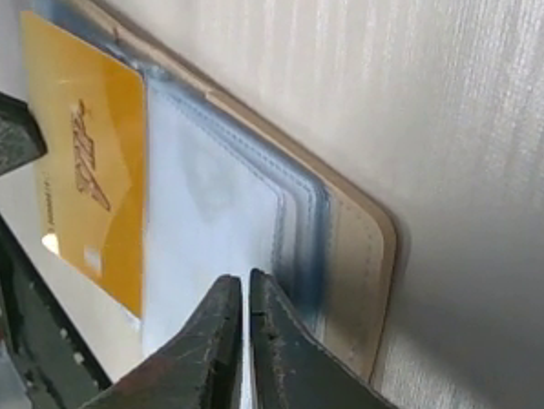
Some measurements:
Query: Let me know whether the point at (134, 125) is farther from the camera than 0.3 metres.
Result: no
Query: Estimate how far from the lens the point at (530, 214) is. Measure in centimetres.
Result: 9.7 centimetres
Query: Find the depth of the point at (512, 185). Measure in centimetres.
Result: 9.8 centimetres
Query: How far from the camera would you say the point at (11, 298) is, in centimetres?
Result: 42.7 centimetres
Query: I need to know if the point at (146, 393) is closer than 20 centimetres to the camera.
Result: yes
